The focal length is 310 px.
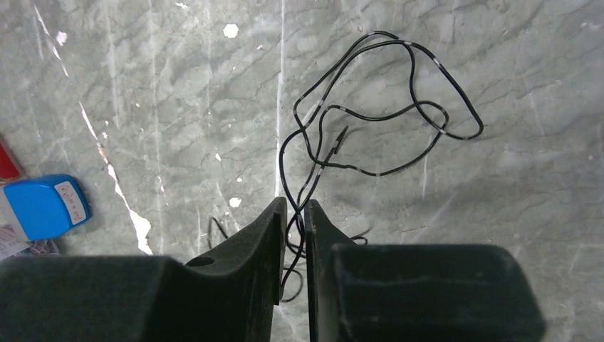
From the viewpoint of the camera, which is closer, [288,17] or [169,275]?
[169,275]

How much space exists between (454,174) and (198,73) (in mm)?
141

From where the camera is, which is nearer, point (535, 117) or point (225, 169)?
point (535, 117)

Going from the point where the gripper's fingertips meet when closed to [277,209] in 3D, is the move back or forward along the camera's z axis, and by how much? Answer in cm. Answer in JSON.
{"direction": "back", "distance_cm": 2.1}

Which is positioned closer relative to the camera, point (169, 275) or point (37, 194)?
point (169, 275)

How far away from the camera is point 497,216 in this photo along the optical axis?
0.148m

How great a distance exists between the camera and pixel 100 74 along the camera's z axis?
7.20 inches

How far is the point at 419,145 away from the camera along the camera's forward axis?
14.7cm

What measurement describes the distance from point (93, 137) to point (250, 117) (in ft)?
0.375

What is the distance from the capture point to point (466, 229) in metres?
0.153

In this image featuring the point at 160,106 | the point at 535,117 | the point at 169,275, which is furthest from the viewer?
the point at 160,106

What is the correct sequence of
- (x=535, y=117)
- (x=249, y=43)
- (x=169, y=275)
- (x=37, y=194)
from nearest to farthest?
(x=169, y=275) < (x=535, y=117) < (x=249, y=43) < (x=37, y=194)

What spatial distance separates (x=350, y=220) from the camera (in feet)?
0.554

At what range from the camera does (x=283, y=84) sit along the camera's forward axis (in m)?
0.155

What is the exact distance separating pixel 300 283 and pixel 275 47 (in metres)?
0.137

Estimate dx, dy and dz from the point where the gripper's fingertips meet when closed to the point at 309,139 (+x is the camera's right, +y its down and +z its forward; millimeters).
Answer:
(7, -34, 11)

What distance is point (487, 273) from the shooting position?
3.2cm

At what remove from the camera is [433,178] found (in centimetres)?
15.0

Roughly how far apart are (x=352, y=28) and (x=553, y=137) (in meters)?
0.099

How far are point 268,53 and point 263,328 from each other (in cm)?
12.3

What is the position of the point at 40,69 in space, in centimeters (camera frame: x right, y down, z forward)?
(-16.9, -6.3, 19.4)

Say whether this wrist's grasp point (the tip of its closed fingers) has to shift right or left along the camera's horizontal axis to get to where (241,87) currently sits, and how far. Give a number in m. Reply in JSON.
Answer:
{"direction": "left", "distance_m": 0.029}

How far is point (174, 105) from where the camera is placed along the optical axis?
6.93 inches

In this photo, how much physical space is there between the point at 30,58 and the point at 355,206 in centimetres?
22.1

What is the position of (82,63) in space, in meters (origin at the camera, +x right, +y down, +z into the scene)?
(-0.135, -0.064, 0.184)

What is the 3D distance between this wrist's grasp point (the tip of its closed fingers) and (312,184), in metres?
0.023

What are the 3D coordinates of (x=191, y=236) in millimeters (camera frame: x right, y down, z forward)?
(-77, 44, 204)
